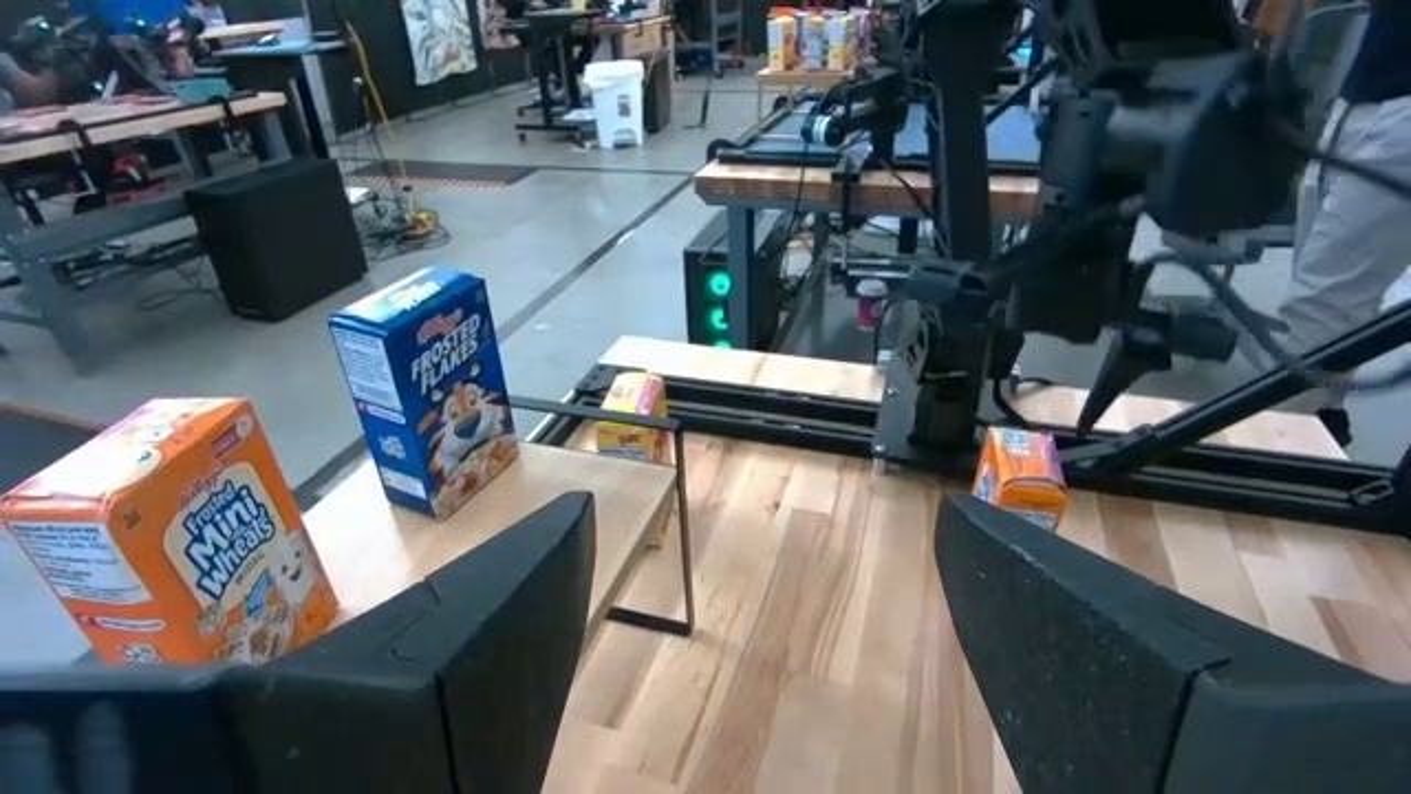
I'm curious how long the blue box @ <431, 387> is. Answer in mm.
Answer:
128mm
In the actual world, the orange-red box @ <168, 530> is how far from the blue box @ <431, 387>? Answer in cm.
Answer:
14.0cm
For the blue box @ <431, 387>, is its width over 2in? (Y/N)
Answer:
Y
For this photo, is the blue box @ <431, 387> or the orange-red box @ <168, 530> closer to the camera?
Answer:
The orange-red box
